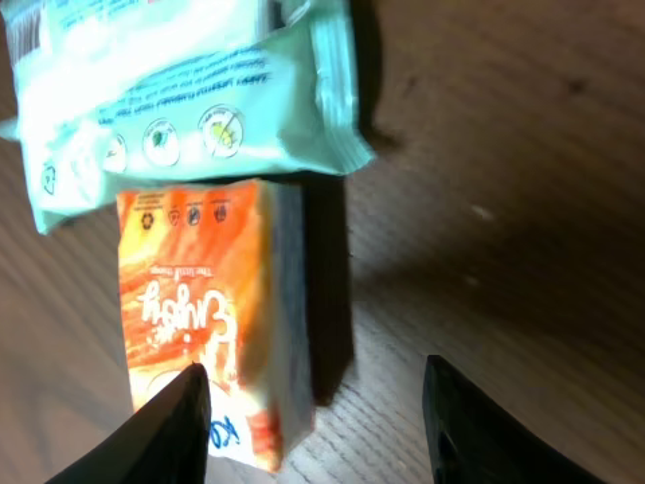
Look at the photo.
my fingertips and the orange packet seen at (210, 244), less than 3 centimetres apart? (Y/N)
Answer:
N
The pale teal plastic packet seen at (178, 93): left or right of the hand?
Answer:
left
Given the gripper's current pointing direction, how far ahead of the fingertips is the pale teal plastic packet seen at (178, 93)? (Unit: centimeters) No need to be exact. Write numbers in words.
Answer:
four centimetres
